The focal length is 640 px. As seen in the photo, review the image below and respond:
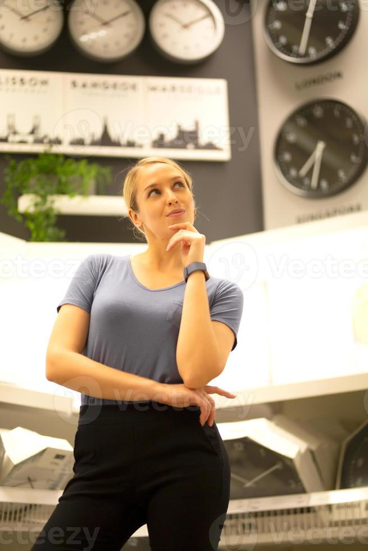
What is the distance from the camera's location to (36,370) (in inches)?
80.0

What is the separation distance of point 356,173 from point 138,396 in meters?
1.97

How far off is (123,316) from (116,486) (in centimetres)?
27

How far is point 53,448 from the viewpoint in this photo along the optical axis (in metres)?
1.76

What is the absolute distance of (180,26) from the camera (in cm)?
302

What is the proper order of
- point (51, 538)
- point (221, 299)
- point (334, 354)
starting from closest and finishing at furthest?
point (51, 538)
point (221, 299)
point (334, 354)

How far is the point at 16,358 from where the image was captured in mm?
2023

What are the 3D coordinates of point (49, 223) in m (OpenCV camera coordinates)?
(-0.56, -0.22, 2.65)

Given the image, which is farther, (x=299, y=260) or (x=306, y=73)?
(x=306, y=73)

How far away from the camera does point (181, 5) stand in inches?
120

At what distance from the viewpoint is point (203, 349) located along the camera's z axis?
104cm

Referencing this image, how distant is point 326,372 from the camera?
2.06m

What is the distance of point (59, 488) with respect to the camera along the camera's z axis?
1.79 m

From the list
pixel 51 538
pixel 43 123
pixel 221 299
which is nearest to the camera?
pixel 51 538

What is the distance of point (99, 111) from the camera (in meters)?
2.91

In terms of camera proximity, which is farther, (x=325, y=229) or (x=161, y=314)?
(x=325, y=229)

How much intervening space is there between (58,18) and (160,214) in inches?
84.4

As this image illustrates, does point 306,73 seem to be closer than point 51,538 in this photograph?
No

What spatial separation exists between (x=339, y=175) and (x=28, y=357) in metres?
1.53

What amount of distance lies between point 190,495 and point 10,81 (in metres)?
2.38

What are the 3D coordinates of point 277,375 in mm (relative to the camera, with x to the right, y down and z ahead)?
(310, 334, 2129)

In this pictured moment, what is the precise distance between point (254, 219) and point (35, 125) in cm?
107

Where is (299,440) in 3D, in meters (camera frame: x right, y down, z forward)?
(0.34, 0.48, 1.87)
